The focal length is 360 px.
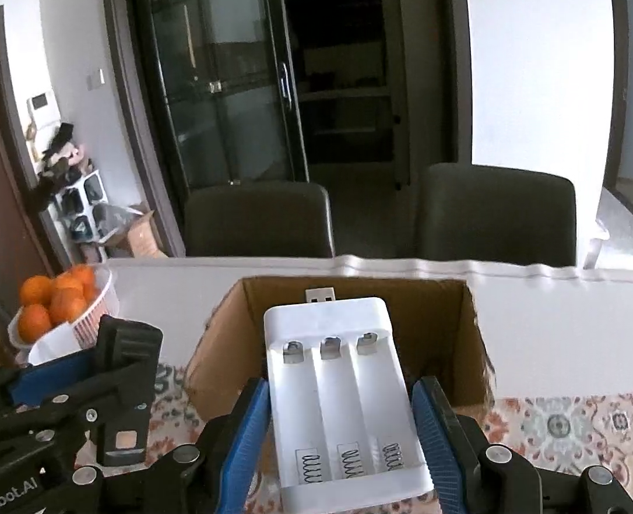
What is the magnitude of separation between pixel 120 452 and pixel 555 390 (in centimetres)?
45.0

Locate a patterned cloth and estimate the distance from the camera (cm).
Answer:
(628,440), 25.5 cm

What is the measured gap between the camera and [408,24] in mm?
1252

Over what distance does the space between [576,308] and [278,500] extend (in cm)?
51.1

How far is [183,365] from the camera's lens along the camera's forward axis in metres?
0.491

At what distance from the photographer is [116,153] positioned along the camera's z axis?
166.8 cm

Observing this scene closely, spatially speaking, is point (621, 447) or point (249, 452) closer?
point (249, 452)

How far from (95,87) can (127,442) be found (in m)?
1.988

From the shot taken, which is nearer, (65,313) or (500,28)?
(65,313)

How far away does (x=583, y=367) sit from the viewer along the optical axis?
36.5cm

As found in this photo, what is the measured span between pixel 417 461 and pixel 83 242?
6.997 ft

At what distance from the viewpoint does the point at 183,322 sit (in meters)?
0.579

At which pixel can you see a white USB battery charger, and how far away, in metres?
(345, 405), 0.109 metres

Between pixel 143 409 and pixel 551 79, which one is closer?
pixel 143 409

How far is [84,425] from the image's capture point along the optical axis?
0.330ft

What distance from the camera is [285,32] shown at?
128.3 centimetres

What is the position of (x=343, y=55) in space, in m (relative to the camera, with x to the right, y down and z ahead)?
(0.209, -1.853, 2.911)

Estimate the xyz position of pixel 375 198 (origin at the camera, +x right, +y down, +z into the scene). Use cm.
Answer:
(42.8, -43.8, 262.1)

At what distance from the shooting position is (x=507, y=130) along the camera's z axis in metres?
1.182
